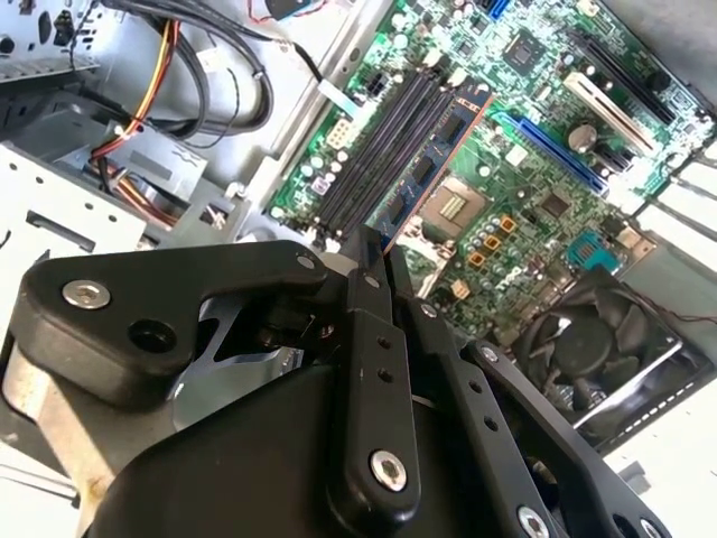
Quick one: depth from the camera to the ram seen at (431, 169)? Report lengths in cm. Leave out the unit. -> 15.5
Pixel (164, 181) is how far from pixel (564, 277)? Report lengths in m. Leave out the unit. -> 0.317
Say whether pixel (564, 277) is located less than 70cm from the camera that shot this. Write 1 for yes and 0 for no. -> 1
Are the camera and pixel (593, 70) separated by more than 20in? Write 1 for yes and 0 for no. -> 0
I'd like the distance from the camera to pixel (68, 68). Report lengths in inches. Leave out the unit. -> 10.1
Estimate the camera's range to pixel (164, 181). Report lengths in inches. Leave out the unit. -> 11.2
